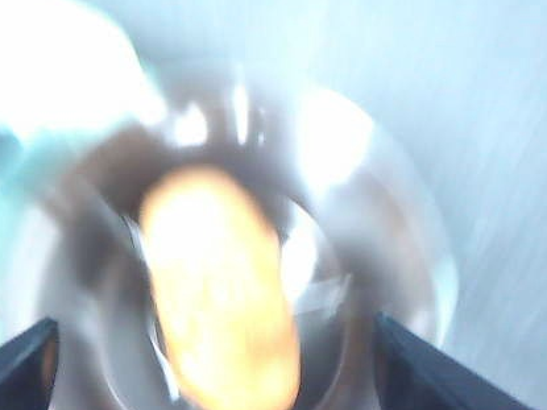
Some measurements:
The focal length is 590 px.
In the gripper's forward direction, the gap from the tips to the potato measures 8.2 cm.
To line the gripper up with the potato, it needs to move 0.2 cm to the left.
